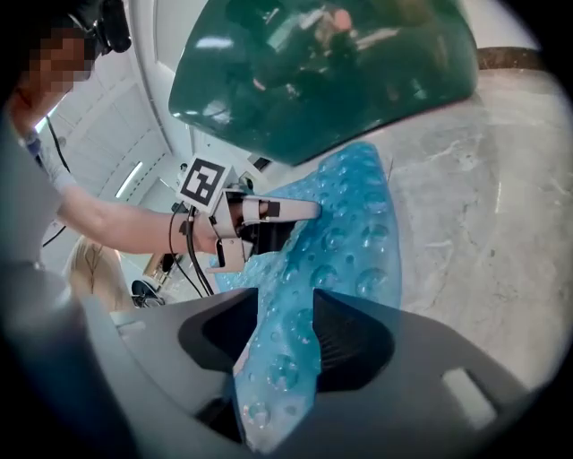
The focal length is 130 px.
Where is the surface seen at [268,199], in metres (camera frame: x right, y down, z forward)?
(-0.022, -0.031, 0.161)

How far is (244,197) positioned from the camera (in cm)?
16.1

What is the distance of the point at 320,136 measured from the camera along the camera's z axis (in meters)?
0.357

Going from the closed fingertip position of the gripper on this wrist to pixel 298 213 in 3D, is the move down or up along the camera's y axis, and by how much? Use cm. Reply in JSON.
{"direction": "up", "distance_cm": 6.7}

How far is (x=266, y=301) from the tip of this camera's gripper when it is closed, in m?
0.099

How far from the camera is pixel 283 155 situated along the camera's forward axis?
19.41 inches

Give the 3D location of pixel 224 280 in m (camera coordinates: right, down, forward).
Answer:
(-0.168, 0.150, 0.334)

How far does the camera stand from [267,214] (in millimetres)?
165

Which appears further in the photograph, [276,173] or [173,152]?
[173,152]

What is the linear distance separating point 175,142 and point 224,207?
4252 mm

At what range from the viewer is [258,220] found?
16.7 centimetres

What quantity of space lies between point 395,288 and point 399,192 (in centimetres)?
12.8

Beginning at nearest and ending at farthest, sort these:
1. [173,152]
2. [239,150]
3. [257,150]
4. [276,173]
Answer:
[257,150] → [276,173] → [239,150] → [173,152]

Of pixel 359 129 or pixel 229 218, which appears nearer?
pixel 229 218

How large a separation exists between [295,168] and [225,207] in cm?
46.6

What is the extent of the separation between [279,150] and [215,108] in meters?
0.276

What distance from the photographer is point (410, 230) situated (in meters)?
0.113

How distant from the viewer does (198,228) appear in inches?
6.45

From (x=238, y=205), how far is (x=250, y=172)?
1033 mm

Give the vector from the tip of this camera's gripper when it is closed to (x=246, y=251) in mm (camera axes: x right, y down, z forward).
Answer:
(-45, -18, 65)

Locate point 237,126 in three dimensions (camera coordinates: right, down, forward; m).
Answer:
(-0.174, -0.351, 0.408)

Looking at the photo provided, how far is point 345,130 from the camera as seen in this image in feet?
1.019

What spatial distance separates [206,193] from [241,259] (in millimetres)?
93

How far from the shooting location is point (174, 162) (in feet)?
12.565

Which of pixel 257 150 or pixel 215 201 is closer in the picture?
pixel 215 201

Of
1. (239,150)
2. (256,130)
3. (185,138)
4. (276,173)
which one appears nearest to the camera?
(256,130)

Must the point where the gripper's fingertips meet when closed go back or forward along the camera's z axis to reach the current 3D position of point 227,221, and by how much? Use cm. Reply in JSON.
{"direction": "forward", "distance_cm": 3.6}
